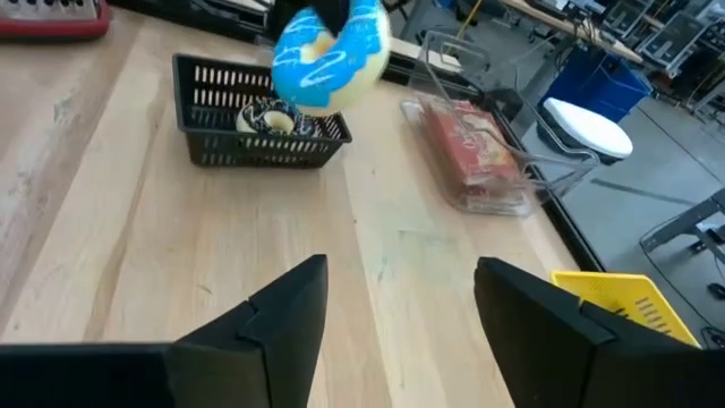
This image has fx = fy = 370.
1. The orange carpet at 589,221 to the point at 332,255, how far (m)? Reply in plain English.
I can't find the orange carpet in this picture.
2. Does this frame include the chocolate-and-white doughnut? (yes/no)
yes
